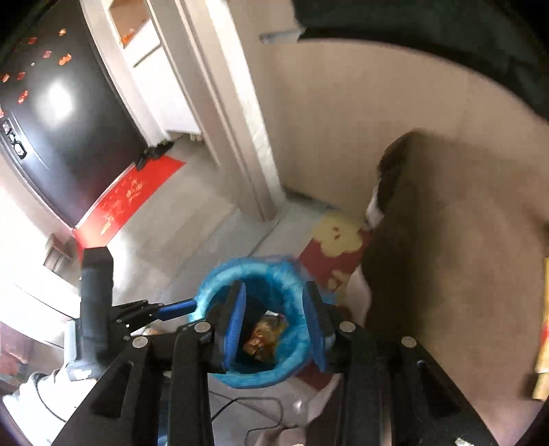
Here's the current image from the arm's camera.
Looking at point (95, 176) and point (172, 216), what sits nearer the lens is point (172, 216).
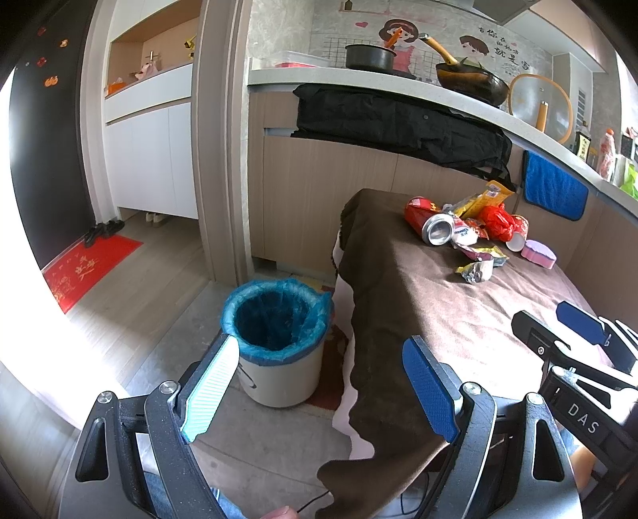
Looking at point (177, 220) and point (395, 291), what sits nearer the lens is point (395, 291).
